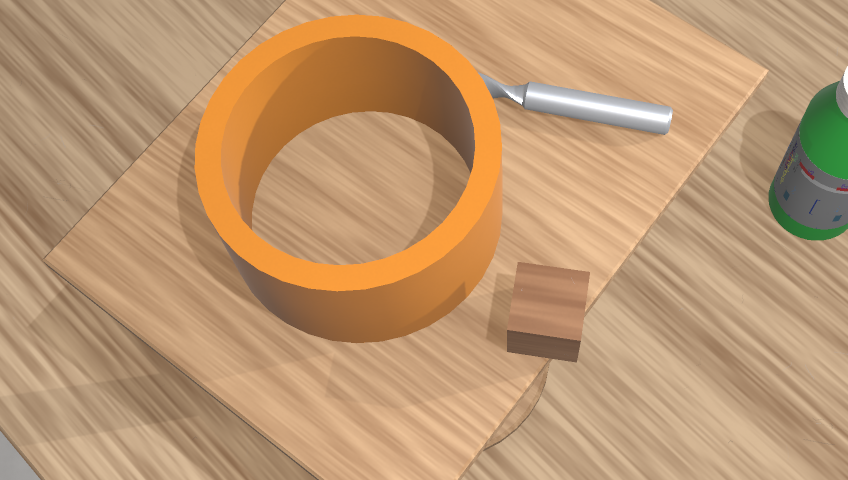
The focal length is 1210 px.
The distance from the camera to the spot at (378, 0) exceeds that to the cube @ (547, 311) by 73 millimeters.
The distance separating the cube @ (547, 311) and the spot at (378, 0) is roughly 140 millimeters.
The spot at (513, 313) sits 363 millimeters from the camera.
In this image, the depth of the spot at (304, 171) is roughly 410 millimeters.
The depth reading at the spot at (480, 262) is 378 millimeters.
